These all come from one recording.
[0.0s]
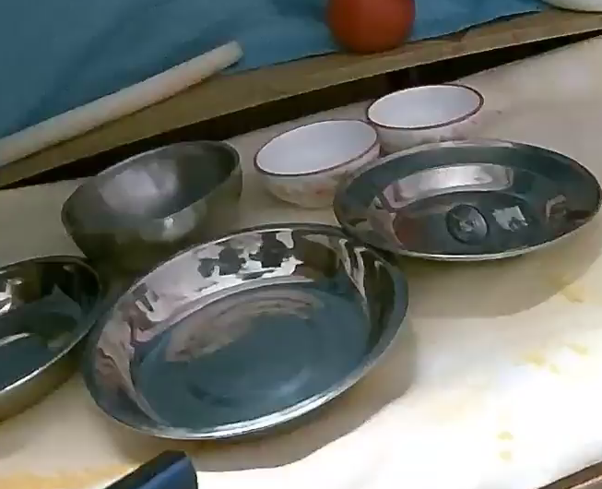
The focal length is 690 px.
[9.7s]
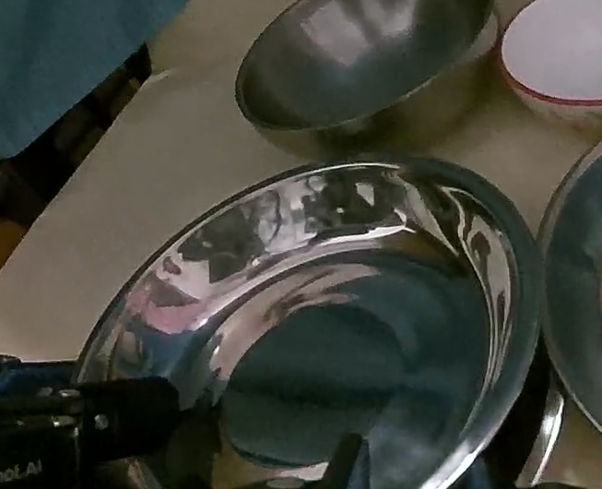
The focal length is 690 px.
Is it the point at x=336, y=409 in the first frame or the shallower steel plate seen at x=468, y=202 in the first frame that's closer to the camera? the point at x=336, y=409 in the first frame
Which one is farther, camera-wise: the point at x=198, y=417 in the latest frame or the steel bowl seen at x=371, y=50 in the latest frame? the steel bowl seen at x=371, y=50 in the latest frame
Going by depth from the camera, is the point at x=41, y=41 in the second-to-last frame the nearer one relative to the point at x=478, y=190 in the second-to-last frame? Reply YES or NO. NO
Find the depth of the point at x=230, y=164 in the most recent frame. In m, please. 0.309 m
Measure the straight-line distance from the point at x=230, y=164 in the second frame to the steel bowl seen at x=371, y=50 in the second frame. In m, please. 0.089 m
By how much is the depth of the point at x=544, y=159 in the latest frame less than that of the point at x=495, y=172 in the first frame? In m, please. 0.146 m
